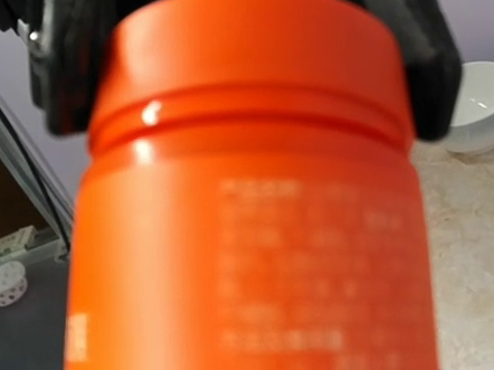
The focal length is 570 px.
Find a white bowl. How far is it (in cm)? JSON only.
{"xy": [480, 135], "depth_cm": 53.9}
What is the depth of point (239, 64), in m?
0.067
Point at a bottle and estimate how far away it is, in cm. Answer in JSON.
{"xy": [252, 235], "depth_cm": 5.8}
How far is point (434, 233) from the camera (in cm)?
52.1
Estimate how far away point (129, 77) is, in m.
0.073
